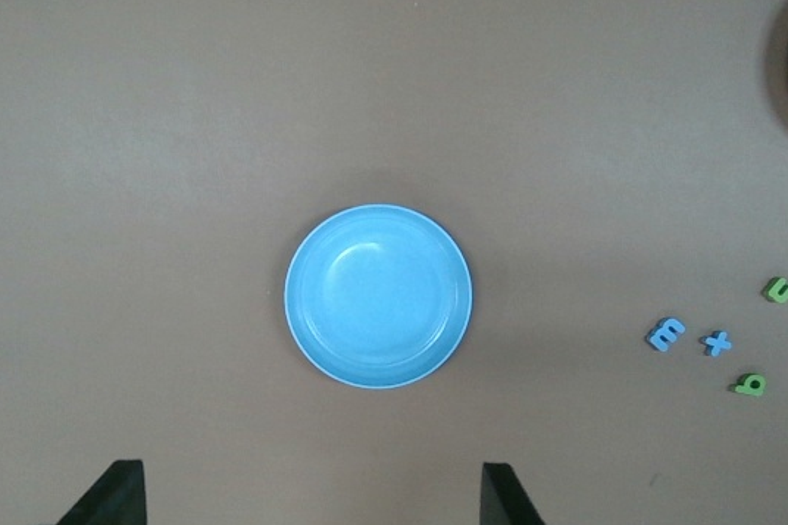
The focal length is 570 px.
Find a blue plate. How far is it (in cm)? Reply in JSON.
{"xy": [378, 284], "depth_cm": 62.9}
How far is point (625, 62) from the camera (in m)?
0.604
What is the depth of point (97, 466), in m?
0.662
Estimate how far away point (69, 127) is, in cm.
61.1
